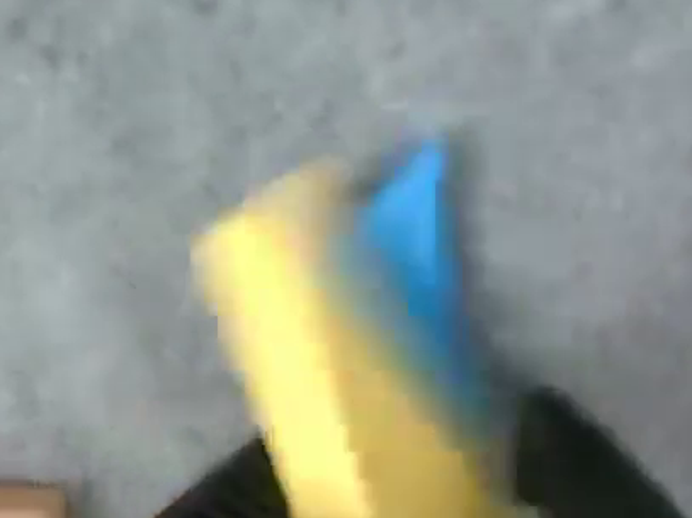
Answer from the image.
Input: Do you think the spot at x=106, y=506 or the spot at x=373, y=80 is closer to the camera?
Output: The spot at x=373, y=80
Input: Do you think the spot at x=606, y=478 or the spot at x=46, y=423 is closer to the camera?
Output: The spot at x=606, y=478
Input: Please tell me the depth of the spot at x=233, y=56 as seen from the camera. (in mm) No need to be exact.
Output: Approximately 102 millimetres
Input: Estimate depth: the spot at x=90, y=316. (in mm) No need to be exact.
Output: Approximately 118 millimetres
Input: Estimate depth: the spot at x=145, y=77. (in mm) No need to be exact.
Output: Approximately 104 millimetres
Input: how far between the spot at x=145, y=77 and the spot at x=373, y=80
(in mm) No need to be exact.
Output: Approximately 30 millimetres
